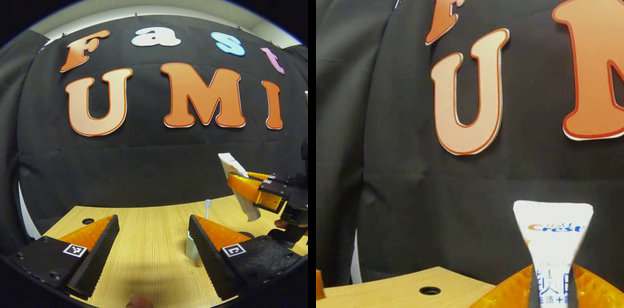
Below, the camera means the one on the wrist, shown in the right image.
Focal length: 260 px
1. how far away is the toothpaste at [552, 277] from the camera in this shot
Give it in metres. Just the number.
0.12
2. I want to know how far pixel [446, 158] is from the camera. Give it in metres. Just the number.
0.64
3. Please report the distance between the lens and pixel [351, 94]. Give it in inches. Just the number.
32
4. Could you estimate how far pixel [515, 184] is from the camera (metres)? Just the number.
0.47
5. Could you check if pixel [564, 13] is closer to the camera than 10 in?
No.
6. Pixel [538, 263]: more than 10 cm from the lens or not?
Yes.
